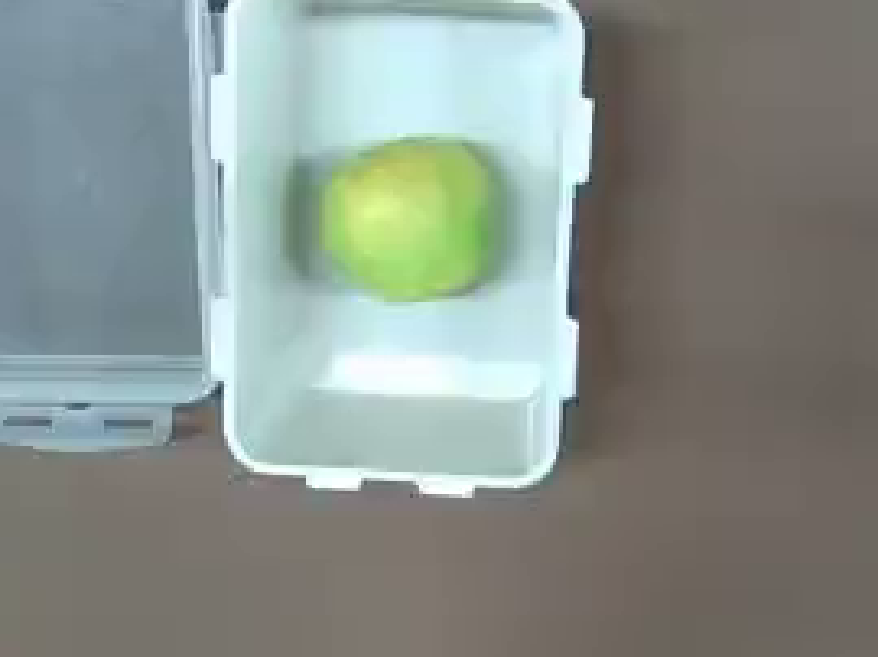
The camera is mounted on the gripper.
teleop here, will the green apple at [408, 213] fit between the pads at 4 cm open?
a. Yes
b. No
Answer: b.
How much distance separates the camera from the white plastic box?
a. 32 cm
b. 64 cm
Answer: b.
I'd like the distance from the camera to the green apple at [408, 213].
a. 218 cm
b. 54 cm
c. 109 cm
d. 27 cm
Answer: b.
